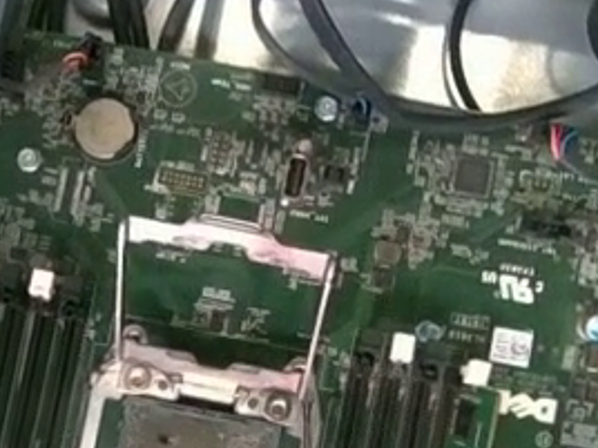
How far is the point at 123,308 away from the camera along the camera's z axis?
0.29 m

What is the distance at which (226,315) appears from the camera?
290 mm

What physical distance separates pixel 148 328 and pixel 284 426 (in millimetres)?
55

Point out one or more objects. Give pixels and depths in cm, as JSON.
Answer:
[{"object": "green circuit board", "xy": [525, 230], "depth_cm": 29.7}]

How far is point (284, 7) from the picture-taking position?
316 millimetres

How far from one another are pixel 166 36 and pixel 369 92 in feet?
0.28

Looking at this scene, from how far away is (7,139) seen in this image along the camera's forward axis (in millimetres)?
294

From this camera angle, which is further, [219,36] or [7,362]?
[219,36]

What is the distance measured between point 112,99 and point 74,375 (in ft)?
0.30

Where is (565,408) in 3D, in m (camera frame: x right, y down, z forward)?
(0.087, 0.061, 0.291)

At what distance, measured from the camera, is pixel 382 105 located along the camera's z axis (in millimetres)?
275

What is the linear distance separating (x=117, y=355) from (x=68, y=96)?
0.09m

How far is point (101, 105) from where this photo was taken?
0.954 feet

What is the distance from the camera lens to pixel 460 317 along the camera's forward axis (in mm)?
293

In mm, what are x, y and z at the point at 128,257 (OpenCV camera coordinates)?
(-57, 11, 291)

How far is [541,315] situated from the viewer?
294 millimetres

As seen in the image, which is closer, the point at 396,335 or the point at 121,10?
the point at 396,335
